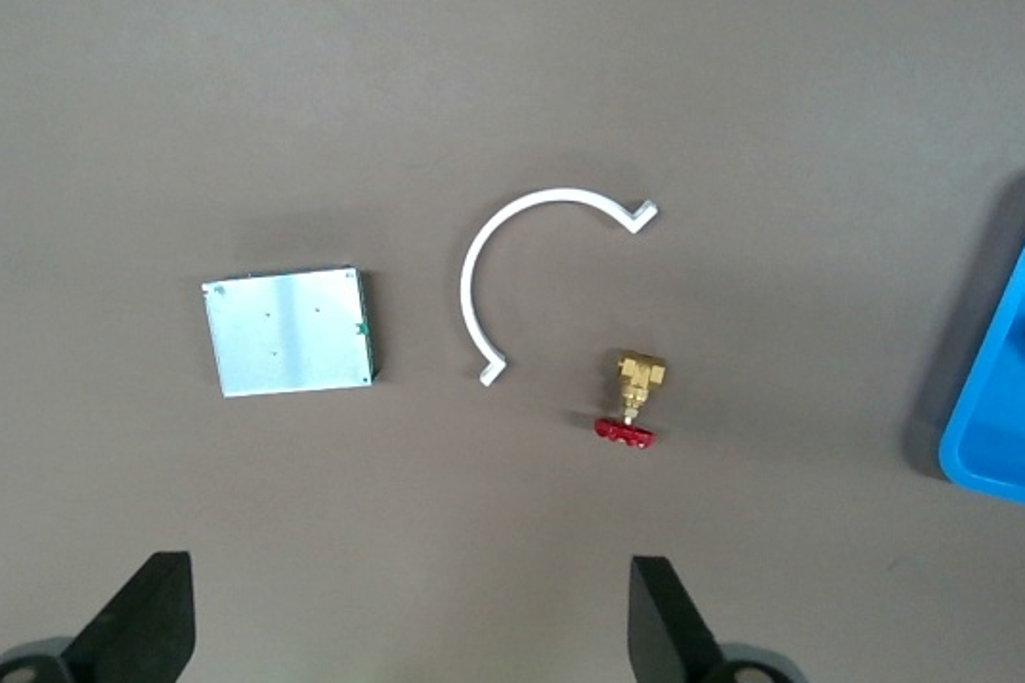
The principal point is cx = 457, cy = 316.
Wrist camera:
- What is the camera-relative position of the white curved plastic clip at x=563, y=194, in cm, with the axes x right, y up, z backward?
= 8.4, 9.7, -58.9
